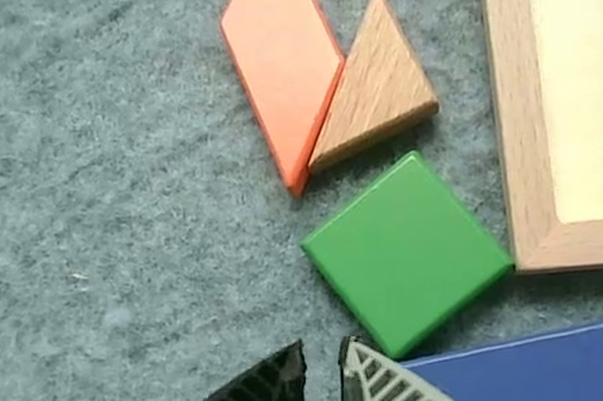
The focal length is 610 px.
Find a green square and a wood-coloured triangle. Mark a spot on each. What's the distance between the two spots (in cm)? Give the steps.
Green square: at (406, 251), depth ≈ 13.9 cm
Wood-coloured triangle: at (375, 83), depth ≈ 14.6 cm
Difference in the image plane ≈ 4.1 cm
Depth difference = 14.6 - 13.9 = 0.7 cm
Total distance = sqrt(difference in the image plane^2 + depth difference^2) = sqrt(4.1^2 + 0.7^2) = 4.2 cm
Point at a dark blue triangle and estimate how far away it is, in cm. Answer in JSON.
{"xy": [555, 385], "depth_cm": 12.9}
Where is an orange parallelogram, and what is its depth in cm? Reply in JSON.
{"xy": [281, 57], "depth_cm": 15.1}
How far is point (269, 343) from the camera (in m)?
0.15
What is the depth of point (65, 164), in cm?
16.8
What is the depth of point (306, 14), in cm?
15.1
